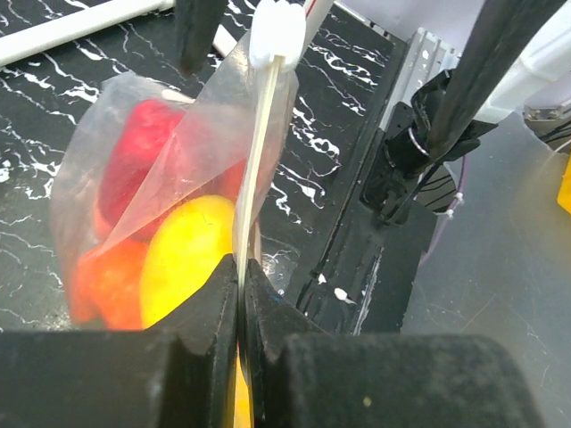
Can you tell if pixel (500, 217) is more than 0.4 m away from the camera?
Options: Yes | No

Yes

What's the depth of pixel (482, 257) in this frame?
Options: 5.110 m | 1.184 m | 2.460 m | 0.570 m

0.570 m

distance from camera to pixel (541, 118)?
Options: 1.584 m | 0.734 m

0.734 m

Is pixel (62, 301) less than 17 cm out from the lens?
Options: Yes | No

No

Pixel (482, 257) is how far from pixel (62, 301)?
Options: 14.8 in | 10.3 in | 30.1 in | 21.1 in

21.1 in

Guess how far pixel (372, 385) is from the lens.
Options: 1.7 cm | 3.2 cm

3.2 cm

